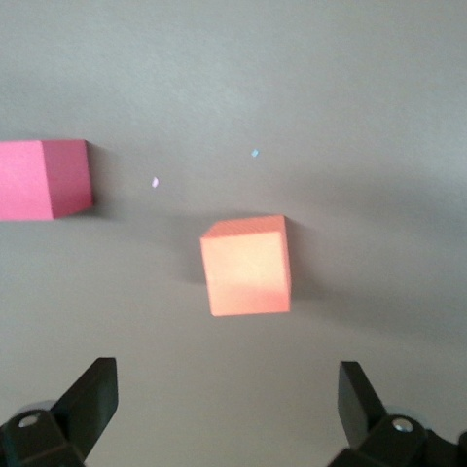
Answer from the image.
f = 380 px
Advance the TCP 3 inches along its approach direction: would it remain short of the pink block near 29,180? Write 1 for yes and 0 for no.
1
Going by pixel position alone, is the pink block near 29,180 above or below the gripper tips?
above
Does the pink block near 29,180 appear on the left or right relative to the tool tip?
left
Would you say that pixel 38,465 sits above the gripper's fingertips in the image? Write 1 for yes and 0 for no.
0
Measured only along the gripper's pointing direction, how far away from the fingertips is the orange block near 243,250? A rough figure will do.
~4 inches
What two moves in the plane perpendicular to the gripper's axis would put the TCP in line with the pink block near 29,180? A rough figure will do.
left: 6 inches and up: 4 inches
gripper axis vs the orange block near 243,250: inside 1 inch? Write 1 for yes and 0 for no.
0
